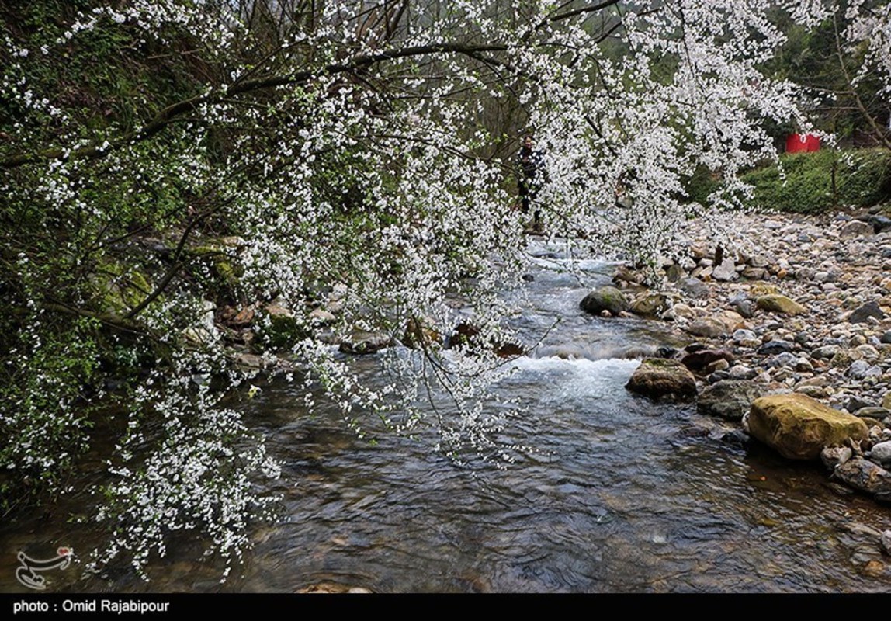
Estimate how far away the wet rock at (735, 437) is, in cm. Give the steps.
Endpoints: (723, 434), (750, 442)
Actual span ≈ 26.8 cm
Span in the image = √((750 - 723)² + (442 - 434)²) = 28 px
Focal length ≈ 530 px
Distance = focal length · actual span / span in the image = 530 · 26.8 / 28 = 507.3 cm
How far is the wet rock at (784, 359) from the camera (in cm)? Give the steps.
Endpoints: (768, 360), (798, 360)
Actual span ≈ 37.2 cm
Span in the image = 798 - 768 = 30 px
Distance = focal length · actual span / span in the image = 530 · 37.2 / 30 = 657.2 cm
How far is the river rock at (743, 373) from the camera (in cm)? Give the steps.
Endpoints: (727, 372), (758, 373)
Actual span ≈ 38.1 cm
Span in the image = √((758 - 727)² + (373 - 372)²) = 31 px
Distance = focal length · actual span / span in the image = 530 · 38.1 / 31 = 651.4 cm
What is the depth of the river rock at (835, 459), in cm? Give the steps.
Endpoints: (820, 454), (854, 454)
Actual span ≈ 28.6 cm
Span in the image = 854 - 820 = 34 px
Distance = focal length · actual span / span in the image = 530 · 28.6 / 34 = 445.8 cm
